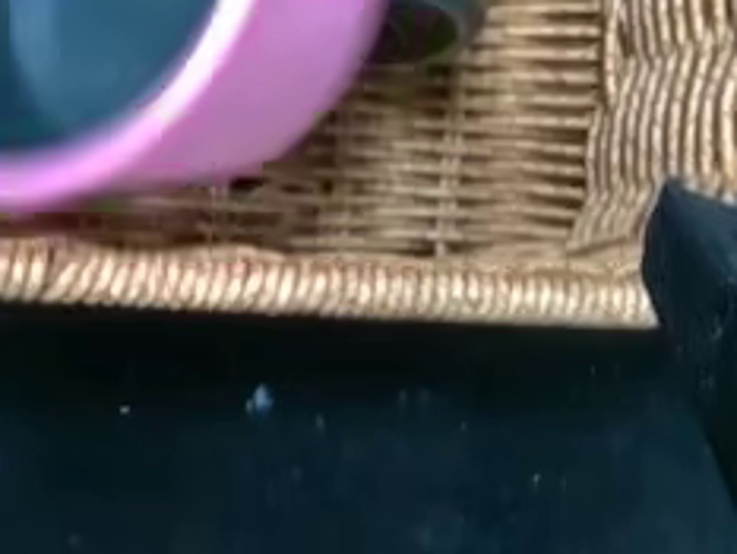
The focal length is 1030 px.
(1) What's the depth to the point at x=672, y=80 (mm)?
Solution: 229
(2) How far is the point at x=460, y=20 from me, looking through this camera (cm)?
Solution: 20.7
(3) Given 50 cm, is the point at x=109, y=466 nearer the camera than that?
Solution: yes
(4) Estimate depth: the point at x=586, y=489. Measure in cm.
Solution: 27.0
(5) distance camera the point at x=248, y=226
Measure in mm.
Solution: 230
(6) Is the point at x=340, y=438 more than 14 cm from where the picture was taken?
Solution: yes
